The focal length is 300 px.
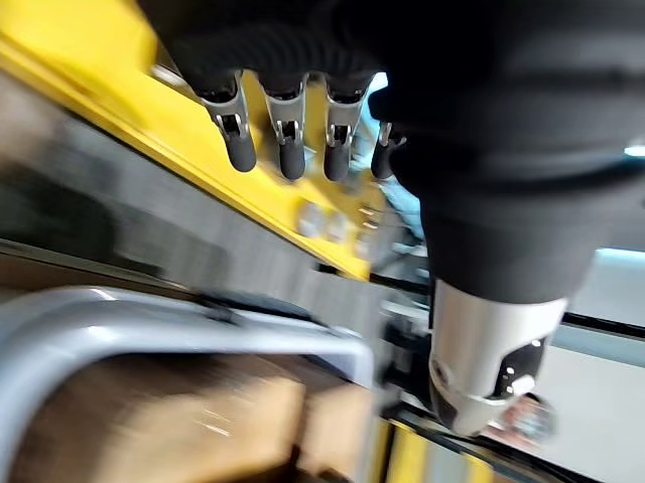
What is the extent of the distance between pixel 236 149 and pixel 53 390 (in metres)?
0.17

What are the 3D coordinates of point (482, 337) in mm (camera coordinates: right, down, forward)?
(50, 29, 102)

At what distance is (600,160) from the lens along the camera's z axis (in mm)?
59

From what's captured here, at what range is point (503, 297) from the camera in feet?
0.29

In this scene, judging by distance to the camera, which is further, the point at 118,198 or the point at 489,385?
the point at 118,198

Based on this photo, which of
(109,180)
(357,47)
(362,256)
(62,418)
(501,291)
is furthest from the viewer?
(362,256)

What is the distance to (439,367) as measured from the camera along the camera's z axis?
126 millimetres

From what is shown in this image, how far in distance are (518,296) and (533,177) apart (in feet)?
0.13

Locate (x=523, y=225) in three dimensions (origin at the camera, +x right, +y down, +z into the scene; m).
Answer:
(0.044, -0.005, 0.070)

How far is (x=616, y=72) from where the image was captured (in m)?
0.05

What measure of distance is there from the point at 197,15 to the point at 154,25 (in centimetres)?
1.5

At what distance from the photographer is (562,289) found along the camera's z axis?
0.09 meters

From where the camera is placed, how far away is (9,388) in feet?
0.47

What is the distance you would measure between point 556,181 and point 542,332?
0.06 metres

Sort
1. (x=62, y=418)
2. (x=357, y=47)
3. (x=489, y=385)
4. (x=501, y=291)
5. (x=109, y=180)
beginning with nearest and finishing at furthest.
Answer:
(x=357, y=47) < (x=501, y=291) < (x=489, y=385) < (x=62, y=418) < (x=109, y=180)

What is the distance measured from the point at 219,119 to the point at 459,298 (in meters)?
0.12

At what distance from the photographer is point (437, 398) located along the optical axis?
0.14m

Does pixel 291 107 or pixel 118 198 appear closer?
pixel 291 107

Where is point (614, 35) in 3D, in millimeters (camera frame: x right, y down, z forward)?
(41, -31, 44)

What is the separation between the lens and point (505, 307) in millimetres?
91

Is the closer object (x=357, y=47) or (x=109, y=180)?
(x=357, y=47)

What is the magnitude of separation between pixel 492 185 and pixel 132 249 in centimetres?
56.7

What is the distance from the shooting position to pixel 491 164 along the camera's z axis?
6.2 cm
